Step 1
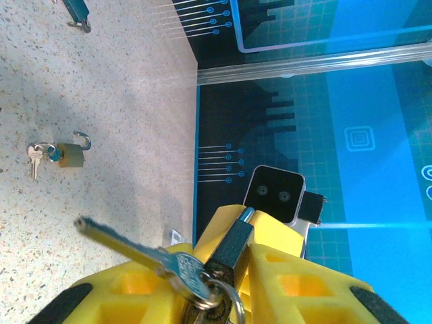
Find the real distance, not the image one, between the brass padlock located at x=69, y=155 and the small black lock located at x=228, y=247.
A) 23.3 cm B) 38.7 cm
A)

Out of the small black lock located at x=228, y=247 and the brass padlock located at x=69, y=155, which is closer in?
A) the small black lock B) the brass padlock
A)

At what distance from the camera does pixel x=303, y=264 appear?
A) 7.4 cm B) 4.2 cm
A)

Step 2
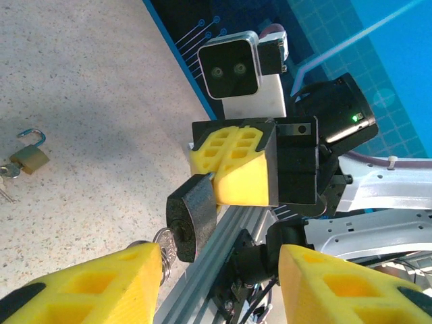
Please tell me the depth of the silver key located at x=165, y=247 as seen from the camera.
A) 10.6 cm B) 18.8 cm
A)

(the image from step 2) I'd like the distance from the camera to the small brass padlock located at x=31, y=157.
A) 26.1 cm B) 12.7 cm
A)

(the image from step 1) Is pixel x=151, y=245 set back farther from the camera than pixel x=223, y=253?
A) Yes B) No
A)

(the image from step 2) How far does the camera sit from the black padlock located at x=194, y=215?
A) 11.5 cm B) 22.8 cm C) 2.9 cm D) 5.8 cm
A)

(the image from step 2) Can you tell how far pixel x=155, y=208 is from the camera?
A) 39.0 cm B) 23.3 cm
A)

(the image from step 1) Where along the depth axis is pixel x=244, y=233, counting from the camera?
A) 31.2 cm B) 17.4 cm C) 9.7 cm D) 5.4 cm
C)

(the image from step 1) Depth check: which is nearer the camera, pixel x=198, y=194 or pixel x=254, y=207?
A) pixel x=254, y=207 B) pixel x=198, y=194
A)

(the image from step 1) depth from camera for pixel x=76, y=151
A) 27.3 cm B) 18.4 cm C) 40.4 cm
A)

